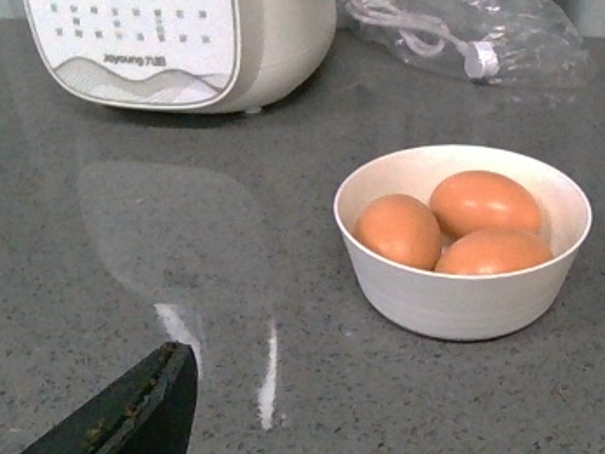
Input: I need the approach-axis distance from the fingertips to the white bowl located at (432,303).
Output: ~6.1 in
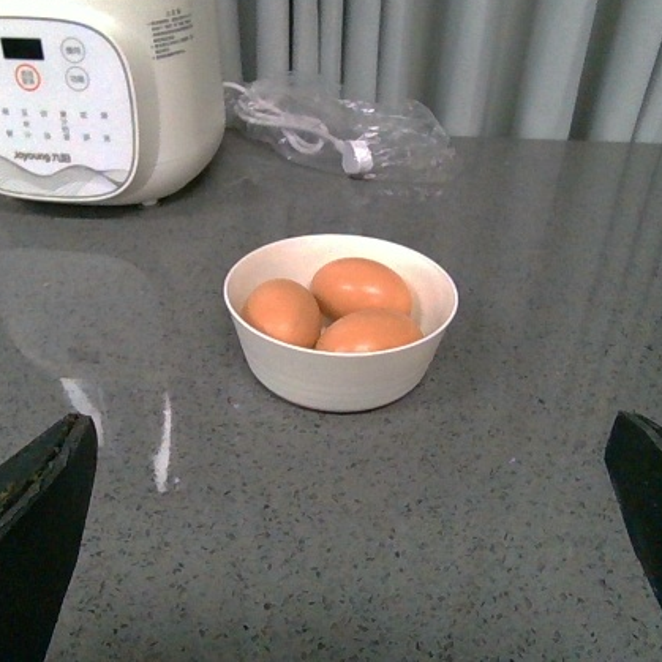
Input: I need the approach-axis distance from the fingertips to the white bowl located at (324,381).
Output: ~6.1 in
